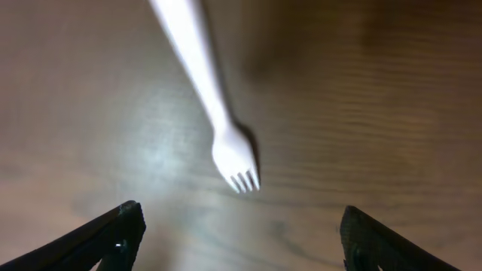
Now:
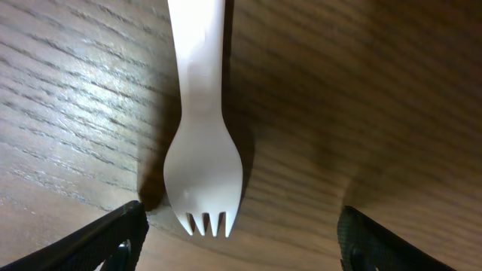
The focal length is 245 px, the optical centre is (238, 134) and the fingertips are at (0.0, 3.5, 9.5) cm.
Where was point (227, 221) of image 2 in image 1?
[254, 178]
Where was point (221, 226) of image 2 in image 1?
[252, 183]
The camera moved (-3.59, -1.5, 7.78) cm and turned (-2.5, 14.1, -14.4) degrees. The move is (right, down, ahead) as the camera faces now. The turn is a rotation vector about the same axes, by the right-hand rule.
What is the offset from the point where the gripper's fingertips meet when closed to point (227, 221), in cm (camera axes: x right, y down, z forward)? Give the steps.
In image 1: (254, 178)
Lens distortion: small
Corrected for the turn = (254, 178) rotated by (2.5, -14.1, 14.4) degrees = (184, 163)
Shift in y = 163 - 221 = -58 px
Pixels from centre = 163 - 134 = 29 px
Depth = (focal length * move down - pixels from centre * move ahead) / shift = (245 * (-1.5) - 29 * 7.78) / (-58) = (-367.5 - 225.62) / (-58) = -593.12 / (-58) = 10.2 cm
Right of the camera = (x - centre x) * depth / focal length = (227 - 238) * 10.2 / 245 = -0.5 cm
Down from the camera = (y - centre y) * depth / focal length = (221 - 134) * 10.2 / 245 = 3.6 cm
From the fingertips = (right, down, depth) - fingertips = (-0.5, 3.6, 10.2) - (0.0, 3.5, 9.5) = (-0.5, 0.1, 0.7) cm
Would the fingertips close on that exact spot? maybe
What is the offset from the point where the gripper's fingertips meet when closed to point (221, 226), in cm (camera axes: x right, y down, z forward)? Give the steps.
In image 1: (252, 183)
Lens distortion: small
Corrected for the turn = (252, 183) rotated by (2.5, -14.1, 14.4) degrees = (180, 167)
Shift in y = 167 - 226 = -59 px
Pixels from centre = 167 - 134 = 33 px
Depth = (focal length * move down - pixels from centre * move ahead) / shift = (245 * (-1.5) - 33 * 7.78) / (-59) = (-367.5 - 256.74) / (-59) = -624.24 / (-59) = 10.6 cm
Right of the camera = (x - centre x) * depth / focal length = (221 - 238) * 10.6 / 245 = -0.7 cm
Down from the camera = (y - centre y) * depth / focal length = (226 - 134) * 10.6 / 245 = 4.0 cm
From the fingertips = (right, down, depth) - fingertips = (-0.7, 4.0, 10.6) - (0.0, 3.5, 9.5) = (-0.7, 0.5, 1.1) cm
Would the fingertips close on that exact spot? maybe
